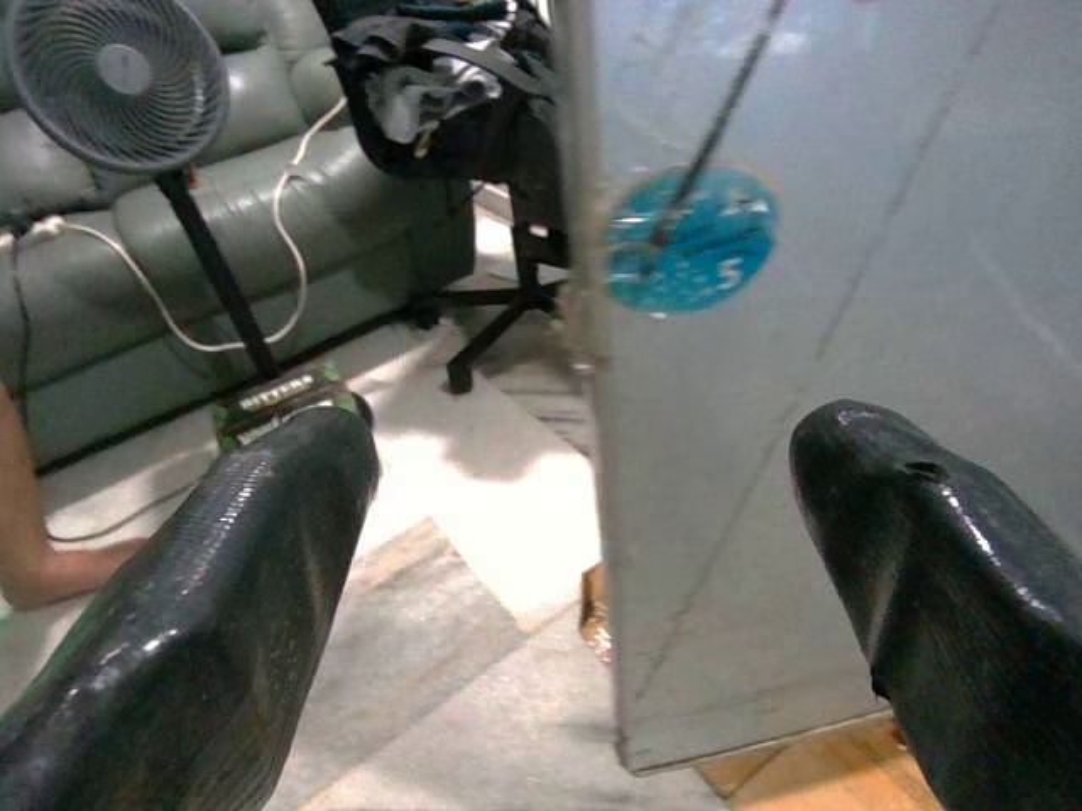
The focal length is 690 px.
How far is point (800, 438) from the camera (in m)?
0.10
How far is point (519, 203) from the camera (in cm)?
117.1
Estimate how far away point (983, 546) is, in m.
0.06
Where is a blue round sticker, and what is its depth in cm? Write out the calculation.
Location: (719, 244)
Endpoints: (609, 243), (773, 238)
Span in pixels = sqrt((773 - 609)^2 + (243 - 238)^2) = 164 px
Real span ≈ 7.5 cm
Distance from the camera = focal length * real span / span in pixels = 690 * 7.5 / 164 = 31.6 cm
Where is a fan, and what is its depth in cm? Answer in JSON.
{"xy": [122, 80], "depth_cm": 86.0}
